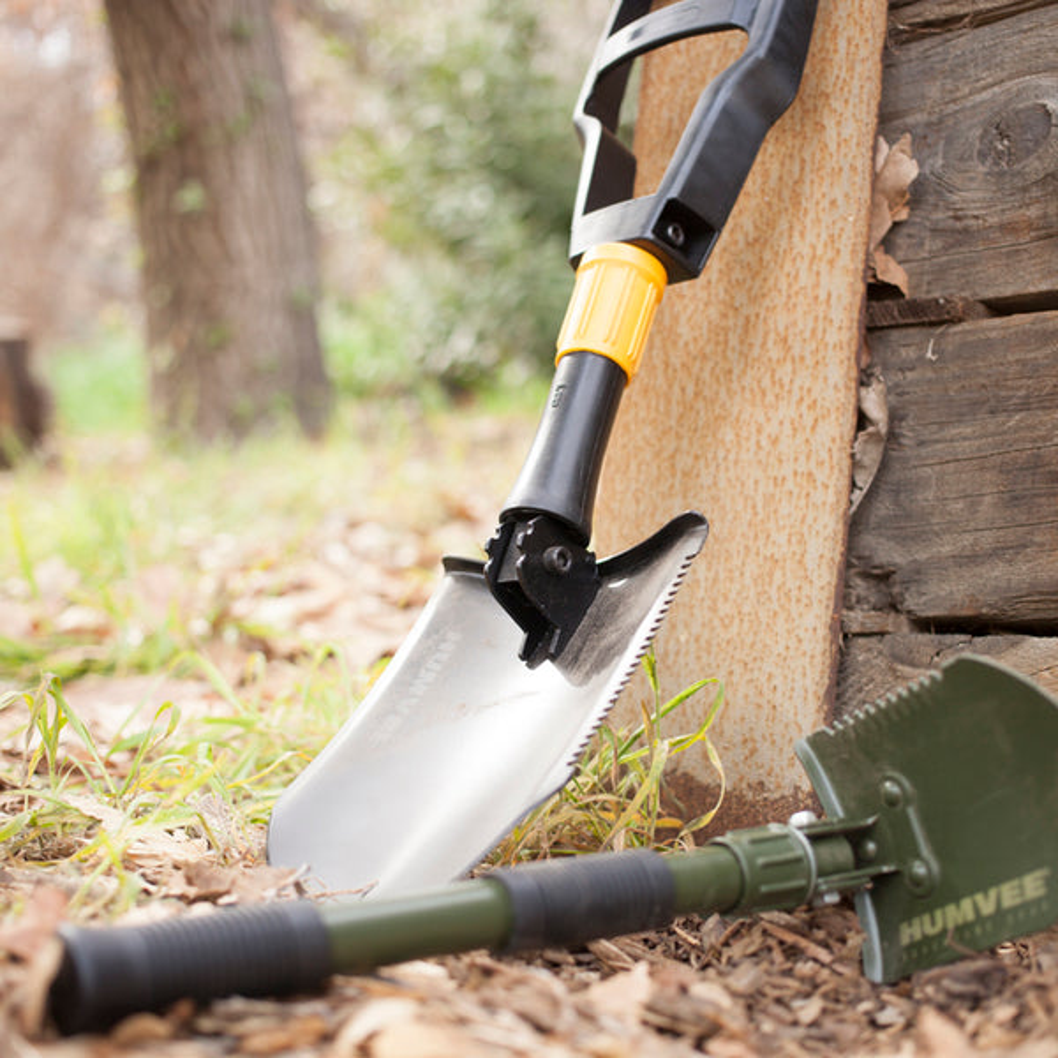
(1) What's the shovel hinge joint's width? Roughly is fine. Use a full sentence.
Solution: Edge to edge, the shovel hinge joint spans 4 centimetres.
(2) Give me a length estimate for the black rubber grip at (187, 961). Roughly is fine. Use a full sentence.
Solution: Taking its longest dimension, the black rubber grip at (187, 961) measures about 9 centimetres.
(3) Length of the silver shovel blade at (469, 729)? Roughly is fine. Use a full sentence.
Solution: Measured along its longest side, the silver shovel blade at (469, 729) is about 22 centimetres.
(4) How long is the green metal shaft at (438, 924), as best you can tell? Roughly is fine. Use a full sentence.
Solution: Physically, the green metal shaft at (438, 924) is about 26 centimetres in length.
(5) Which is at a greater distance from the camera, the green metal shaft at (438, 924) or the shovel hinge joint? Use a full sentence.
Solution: Measured from the camera, the farther of the green metal shaft at (438, 924) and the shovel hinge joint is the shovel hinge joint.
